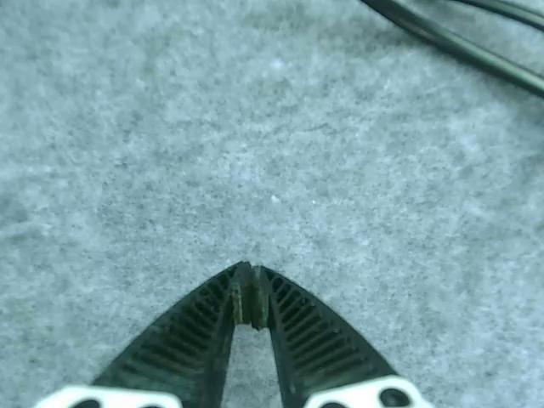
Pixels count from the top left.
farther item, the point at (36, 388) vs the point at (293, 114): point at (36, 388)
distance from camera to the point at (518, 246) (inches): 4.9
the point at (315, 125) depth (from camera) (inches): 4.7
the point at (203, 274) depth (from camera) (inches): 5.1
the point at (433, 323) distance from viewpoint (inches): 5.2
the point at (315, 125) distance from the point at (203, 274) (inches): 2.4
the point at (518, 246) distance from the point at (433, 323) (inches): 1.5
